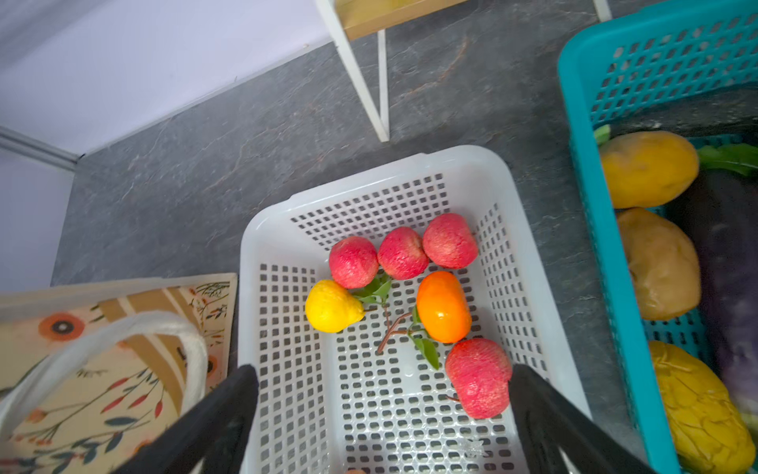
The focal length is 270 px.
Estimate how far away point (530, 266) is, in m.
0.19
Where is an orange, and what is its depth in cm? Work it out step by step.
Location: (443, 305)
Edge pixels: (419, 315), (466, 300)
Size in pixels = √((466 - 419)² + (315 - 300)²) = 49 px
True size ≈ 4.5 cm
Depth = focal length · true size / size in pixels = 270 · 4.5 / 49 = 24.8 cm
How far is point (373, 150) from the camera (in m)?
0.38
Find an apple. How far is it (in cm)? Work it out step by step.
Location: (478, 377)
Edge pixels: (455, 389), (510, 363)
Size in pixels = √((510 - 455)² + (389 - 363)²) = 61 px
True size ≈ 5.1 cm
Depth = focal length · true size / size in pixels = 270 · 5.1 / 61 = 22.6 cm
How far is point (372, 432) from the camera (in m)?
0.29
